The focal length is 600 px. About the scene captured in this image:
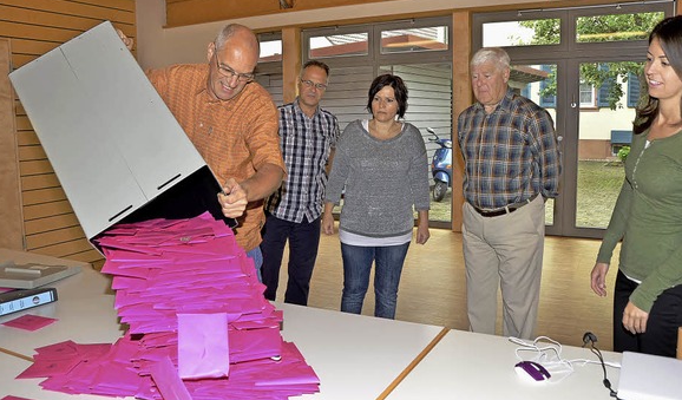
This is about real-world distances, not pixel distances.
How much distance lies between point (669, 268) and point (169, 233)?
1.54 m

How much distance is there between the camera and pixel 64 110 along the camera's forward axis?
5.62 feet

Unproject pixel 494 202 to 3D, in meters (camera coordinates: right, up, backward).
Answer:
(0.80, -0.01, -3.12)

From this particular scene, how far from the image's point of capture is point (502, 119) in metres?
3.10

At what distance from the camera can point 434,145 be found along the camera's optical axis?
29.2ft

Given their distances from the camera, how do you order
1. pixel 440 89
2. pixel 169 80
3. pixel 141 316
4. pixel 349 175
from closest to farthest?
pixel 141 316 < pixel 169 80 < pixel 349 175 < pixel 440 89

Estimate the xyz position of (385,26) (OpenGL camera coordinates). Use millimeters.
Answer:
(634, 2481, -8581)

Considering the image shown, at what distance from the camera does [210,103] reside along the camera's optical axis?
2240 mm

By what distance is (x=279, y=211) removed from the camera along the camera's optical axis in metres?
3.70

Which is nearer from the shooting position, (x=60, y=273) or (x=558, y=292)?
(x=60, y=273)

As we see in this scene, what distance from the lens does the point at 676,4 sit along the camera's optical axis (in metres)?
6.72

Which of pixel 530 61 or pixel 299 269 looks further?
pixel 530 61

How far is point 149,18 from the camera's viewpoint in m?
10.2

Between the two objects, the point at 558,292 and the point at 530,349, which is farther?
the point at 558,292

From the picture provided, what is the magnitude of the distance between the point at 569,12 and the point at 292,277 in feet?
17.9

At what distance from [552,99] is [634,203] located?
598cm

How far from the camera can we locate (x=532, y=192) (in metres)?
3.13

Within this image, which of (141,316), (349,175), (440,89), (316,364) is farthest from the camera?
(440,89)

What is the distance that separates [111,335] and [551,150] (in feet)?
7.50

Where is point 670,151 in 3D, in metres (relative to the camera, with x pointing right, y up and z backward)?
(1.07, 0.16, -1.94)

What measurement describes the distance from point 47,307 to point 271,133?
40.8 inches

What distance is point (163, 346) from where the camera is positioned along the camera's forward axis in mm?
1408

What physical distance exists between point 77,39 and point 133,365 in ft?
3.07
